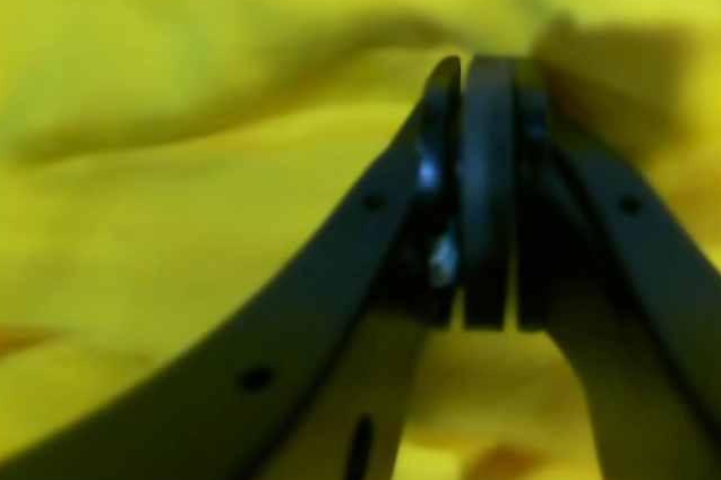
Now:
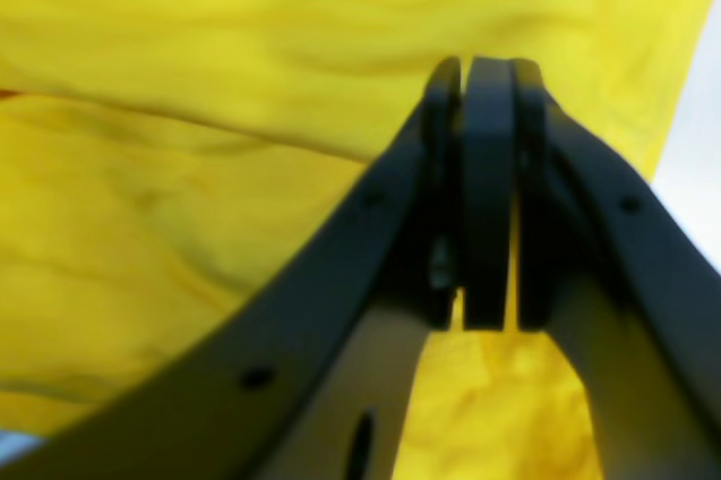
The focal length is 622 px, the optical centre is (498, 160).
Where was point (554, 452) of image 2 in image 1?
out of view
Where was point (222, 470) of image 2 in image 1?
on the gripper
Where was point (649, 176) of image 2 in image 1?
hidden
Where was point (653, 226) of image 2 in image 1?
on the gripper
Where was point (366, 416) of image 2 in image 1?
on the gripper
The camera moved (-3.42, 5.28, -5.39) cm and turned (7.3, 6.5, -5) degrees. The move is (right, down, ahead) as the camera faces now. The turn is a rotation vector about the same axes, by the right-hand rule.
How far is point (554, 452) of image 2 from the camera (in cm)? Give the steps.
In image 1: out of view, so can't triangulate
Depth ~ 19.2 cm
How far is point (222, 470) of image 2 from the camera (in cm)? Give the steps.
In image 1: it moves with the camera, so can't triangulate
Depth ~ 4.8 cm
